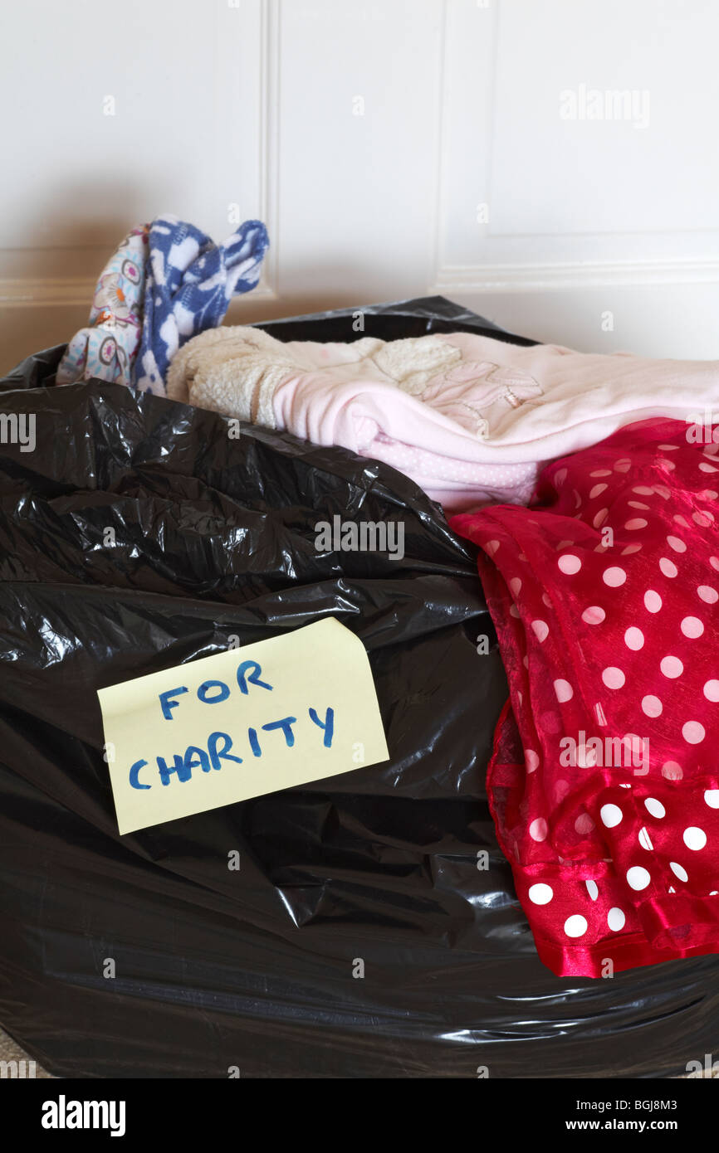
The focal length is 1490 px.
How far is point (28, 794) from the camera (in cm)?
68.3
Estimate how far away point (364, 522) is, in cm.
71.5
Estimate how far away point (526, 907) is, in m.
0.664
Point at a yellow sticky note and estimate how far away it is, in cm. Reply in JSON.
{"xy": [240, 724], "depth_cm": 67.6}
